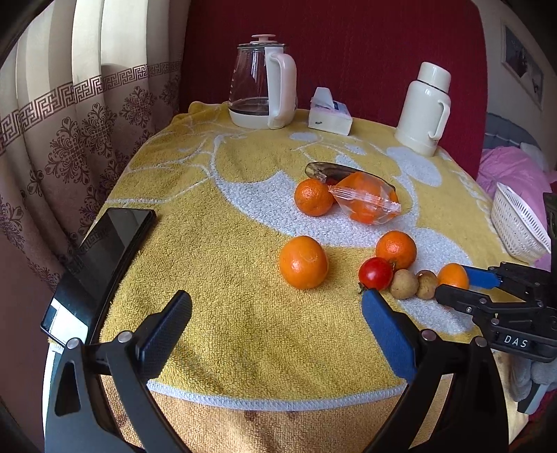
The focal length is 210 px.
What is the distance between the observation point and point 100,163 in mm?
381

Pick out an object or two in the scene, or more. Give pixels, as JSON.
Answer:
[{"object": "white basket", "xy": [515, 223]}]

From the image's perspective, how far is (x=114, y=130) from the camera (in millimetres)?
465

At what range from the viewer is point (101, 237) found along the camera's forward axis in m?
0.163

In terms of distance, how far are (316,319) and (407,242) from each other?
104 mm

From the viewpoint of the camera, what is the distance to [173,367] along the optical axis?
10.3cm

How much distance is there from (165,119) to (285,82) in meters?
0.641

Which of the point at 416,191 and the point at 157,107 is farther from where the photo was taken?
the point at 157,107

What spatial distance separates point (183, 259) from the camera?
0.173 meters

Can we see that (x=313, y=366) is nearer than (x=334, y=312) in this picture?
Yes

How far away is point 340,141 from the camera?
15.02 inches

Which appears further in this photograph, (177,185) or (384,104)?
(384,104)

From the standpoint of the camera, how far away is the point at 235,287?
15.6 cm

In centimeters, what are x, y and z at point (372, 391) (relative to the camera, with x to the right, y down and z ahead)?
(6.5, 10.9, 10.3)

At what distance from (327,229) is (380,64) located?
100.6 centimetres

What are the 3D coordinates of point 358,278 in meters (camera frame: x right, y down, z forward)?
(0.071, 0.042, 0.174)

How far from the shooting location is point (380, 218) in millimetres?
187

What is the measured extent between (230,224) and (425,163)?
41.6 cm
